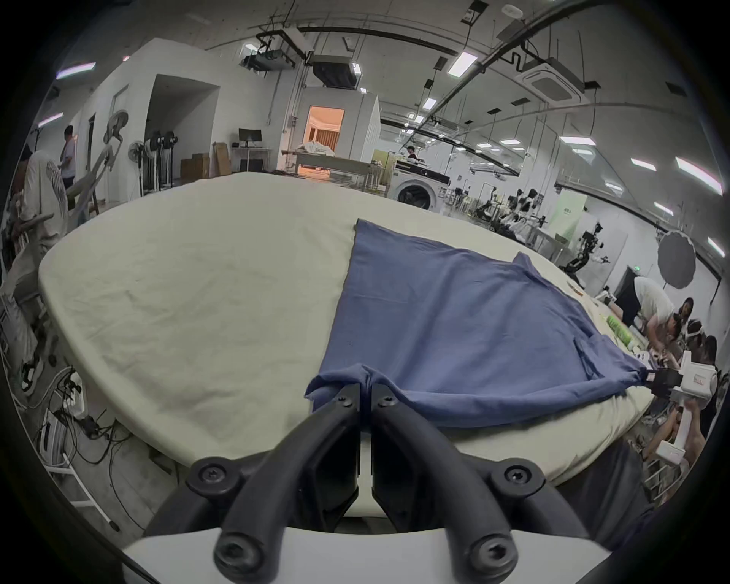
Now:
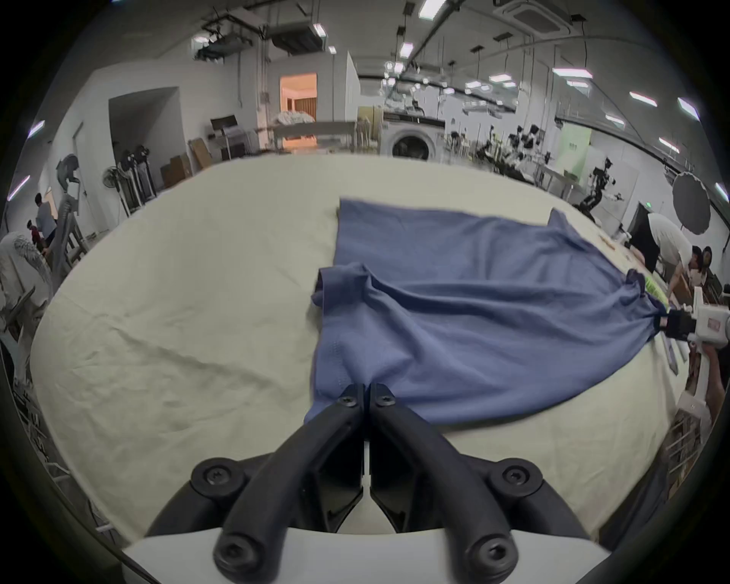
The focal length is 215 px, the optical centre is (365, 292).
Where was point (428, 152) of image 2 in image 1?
[429, 203]
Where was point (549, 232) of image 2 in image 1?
[511, 266]
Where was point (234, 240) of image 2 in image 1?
[281, 225]
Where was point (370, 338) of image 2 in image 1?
[373, 285]
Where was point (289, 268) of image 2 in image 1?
[323, 248]
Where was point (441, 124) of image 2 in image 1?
[446, 180]
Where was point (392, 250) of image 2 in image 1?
[390, 253]
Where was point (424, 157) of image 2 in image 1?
[425, 207]
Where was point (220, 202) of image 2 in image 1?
[262, 200]
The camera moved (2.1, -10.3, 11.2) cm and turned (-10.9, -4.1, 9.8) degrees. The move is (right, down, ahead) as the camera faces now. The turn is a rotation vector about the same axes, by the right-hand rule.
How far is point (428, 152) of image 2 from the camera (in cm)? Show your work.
Same point in image 1: (429, 203)
Lens distortion: too large to triangulate
Estimated depth ≈ 172.6 cm
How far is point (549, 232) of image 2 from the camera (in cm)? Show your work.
Same point in image 1: (511, 266)
Lens distortion: too large to triangulate
Estimated depth ≈ 33.2 cm
